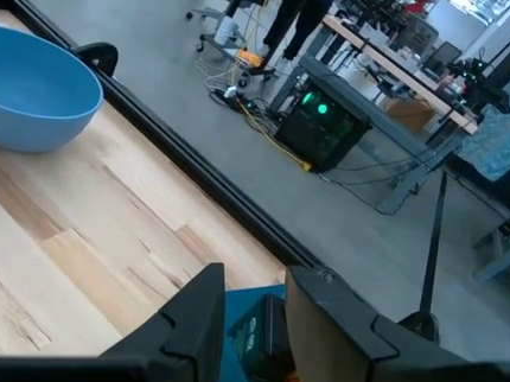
Does the blue bowl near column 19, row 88 lie left or right of the jaws?
=> It's left for the blue bowl.
find the forward offset of the blue bowl from the fingertips along the gripper's axis
Answer in cm.
=> 35.9 centimeters.
